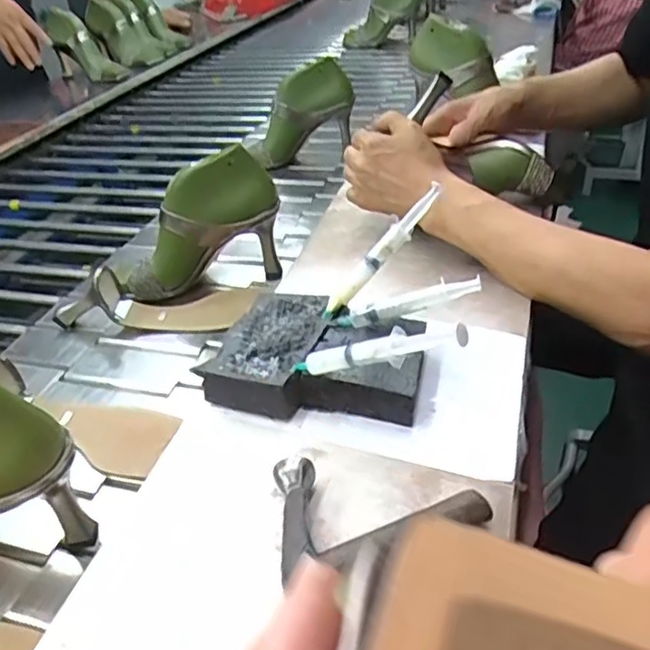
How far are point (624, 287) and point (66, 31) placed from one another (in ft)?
4.973

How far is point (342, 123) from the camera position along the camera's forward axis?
112.1 centimetres

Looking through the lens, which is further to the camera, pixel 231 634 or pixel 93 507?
pixel 93 507

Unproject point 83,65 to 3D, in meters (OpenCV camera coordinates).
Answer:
(-0.601, -0.644, 1.617)

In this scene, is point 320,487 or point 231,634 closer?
point 231,634

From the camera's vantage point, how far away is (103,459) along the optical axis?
55.8 cm

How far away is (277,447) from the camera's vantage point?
482mm

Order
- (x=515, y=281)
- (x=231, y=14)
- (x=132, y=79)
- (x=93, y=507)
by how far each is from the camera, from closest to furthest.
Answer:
(x=93, y=507) → (x=515, y=281) → (x=132, y=79) → (x=231, y=14)

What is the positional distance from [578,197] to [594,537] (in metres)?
2.049

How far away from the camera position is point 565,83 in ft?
2.730

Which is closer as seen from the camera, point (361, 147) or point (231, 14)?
point (361, 147)

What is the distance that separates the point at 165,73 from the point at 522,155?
1338mm

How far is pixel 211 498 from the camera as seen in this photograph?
0.455 meters

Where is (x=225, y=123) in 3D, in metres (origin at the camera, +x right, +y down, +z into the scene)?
(-0.207, -0.420, 1.353)

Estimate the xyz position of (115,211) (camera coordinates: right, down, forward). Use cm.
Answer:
(-32.5, -17.7, 101.1)

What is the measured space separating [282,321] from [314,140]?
2.450ft

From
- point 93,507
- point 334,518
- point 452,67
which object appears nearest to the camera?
point 334,518

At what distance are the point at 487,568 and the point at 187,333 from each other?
0.609 meters

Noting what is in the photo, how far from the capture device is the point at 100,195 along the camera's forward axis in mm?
1070

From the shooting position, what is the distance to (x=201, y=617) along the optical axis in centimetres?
37.2

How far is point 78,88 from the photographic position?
169.1 cm

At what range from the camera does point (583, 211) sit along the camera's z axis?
2584mm

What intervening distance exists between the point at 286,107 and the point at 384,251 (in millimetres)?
583
